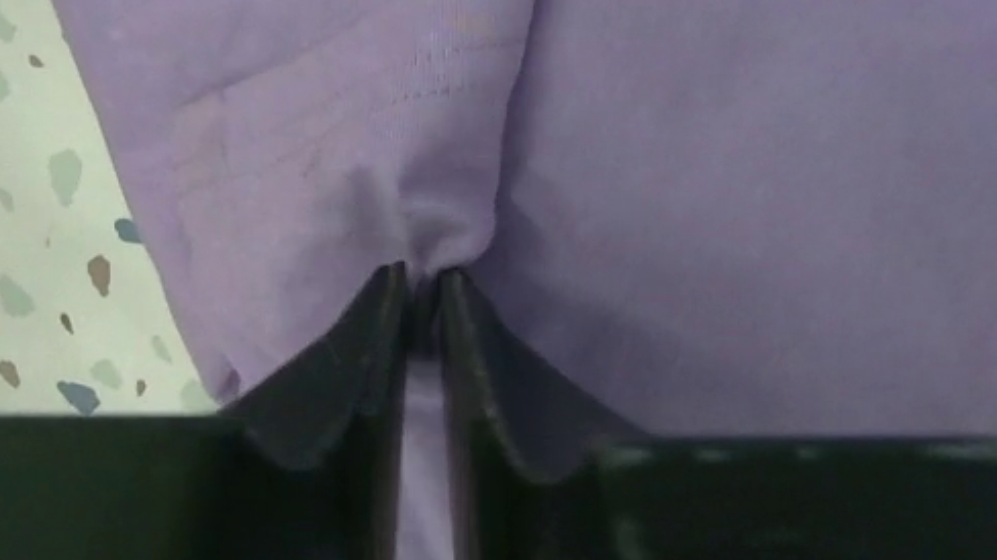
The left-right offset of the fabric located at x=754, y=191 with respect to the end effector is 0.058 meters to the right.
Moving straight along its axis, the tool tip reaches the level of the fabric located at x=754, y=191 after 0.006 meters.
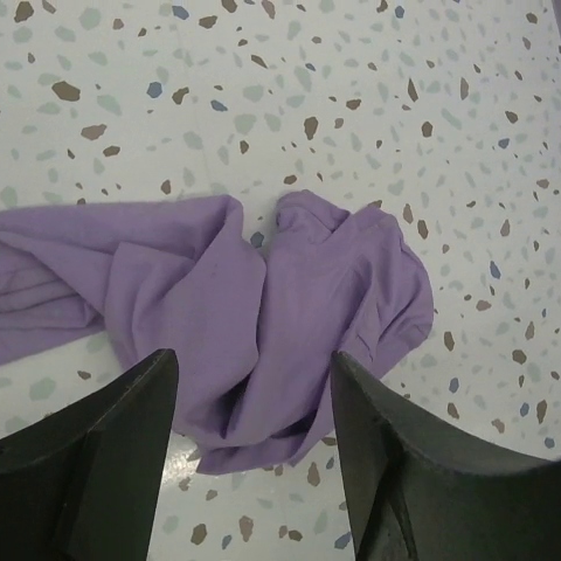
The left-right offset of the fabric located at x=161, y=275 with respect to the end effector is 0.074 meters to the left.
Moving straight along its axis, the tool tip reaches the level of the fabric after 0.144 meters.
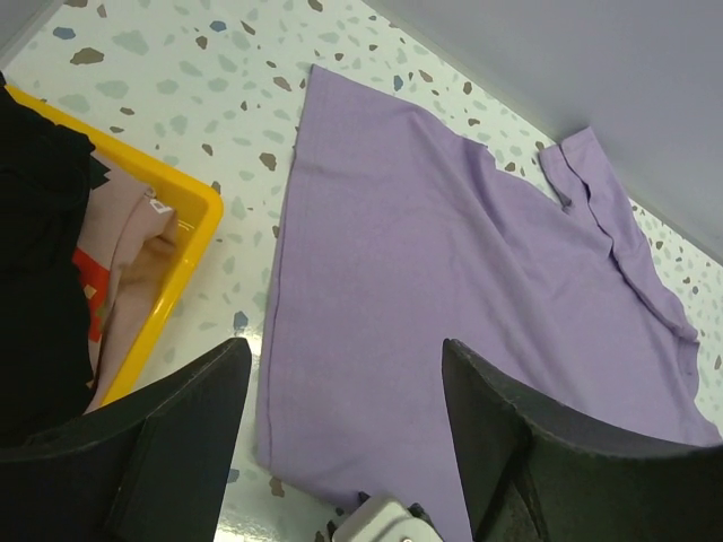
The left-right offset of the fabric located at x=127, y=242 with respect to the end effector is 0.150 meters to the left.
Moving straight along its axis, the tool tip reaches the level of the cloth located at x=412, y=247 after 0.255 meters.
